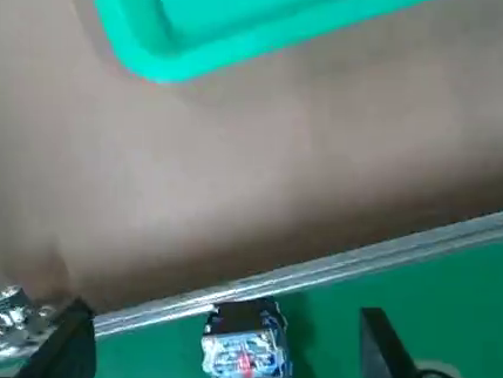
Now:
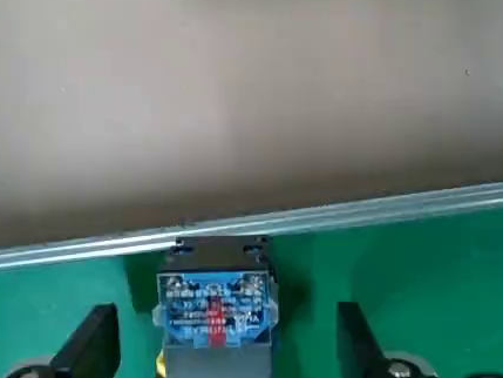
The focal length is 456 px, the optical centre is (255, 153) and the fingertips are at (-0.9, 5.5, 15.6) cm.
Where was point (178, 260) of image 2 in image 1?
[213, 326]
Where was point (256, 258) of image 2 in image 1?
[266, 319]
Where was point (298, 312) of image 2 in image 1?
[307, 343]
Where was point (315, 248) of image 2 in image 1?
[314, 298]
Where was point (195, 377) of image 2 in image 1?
out of view
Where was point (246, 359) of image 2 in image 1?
out of view
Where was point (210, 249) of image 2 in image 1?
[233, 315]
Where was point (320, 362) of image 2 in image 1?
[330, 375]
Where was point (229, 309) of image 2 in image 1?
[250, 357]
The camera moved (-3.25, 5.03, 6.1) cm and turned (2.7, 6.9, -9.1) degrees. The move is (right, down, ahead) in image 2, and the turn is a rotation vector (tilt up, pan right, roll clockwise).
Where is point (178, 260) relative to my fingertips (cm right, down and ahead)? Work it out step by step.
Same point in image 1: (213, 326)
Lens distortion: small
Corrected for the turn = (213, 326) rotated by (-2.7, -6.9, 9.1) degrees = (126, 341)
Shift in y = 341 - 260 = 81 px
Pixels from centre = 341 - 153 = 188 px
Depth = (focal length * move down - pixels from centre * move ahead) / shift = (456 * 5.03 - 188 * 6.1) / 81 = (2293.68 - 1146.8) / 81 = 1146.88 / 81 = 14.2 cm
Right of the camera = (x - centre x) * depth / focal length = (178 - 255) * 14.2 / 456 = -2.4 cm
Down from the camera = (y - centre y) * depth / focal length = (260 - 153) * 14.2 / 456 = 3.3 cm
Offset = (right, down, depth) - fingertips = (-2.4, 3.3, 14.2) - (-0.9, 5.5, 15.6) = (-1.5, -2.2, -1.4) cm
Is that point where the fingertips would close? no
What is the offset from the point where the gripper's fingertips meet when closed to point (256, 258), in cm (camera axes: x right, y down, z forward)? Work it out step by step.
Same point in image 1: (266, 319)
Lens distortion: small
Corrected for the turn = (266, 319) rotated by (-2.7, -6.9, 9.1) degrees = (182, 340)
Shift in y = 340 - 258 = 82 px
Pixels from centre = 340 - 153 = 187 px
Depth = (focal length * move down - pixels from centre * move ahead) / shift = (456 * 5.03 - 187 * 6.1) / 82 = (2293.68 - 1140.7) / 82 = 1152.98 / 82 = 14.1 cm
Right of the camera = (x - centre x) * depth / focal length = (256 - 255) * 14.1 / 456 = 0.0 cm
Down from the camera = (y - centre y) * depth / focal length = (258 - 153) * 14.1 / 456 = 3.2 cm
Offset = (right, down, depth) - fingertips = (0.0, 3.2, 14.1) - (-0.9, 5.5, 15.6) = (0.9, -2.3, -1.5) cm
Is that point where the fingertips would close? no
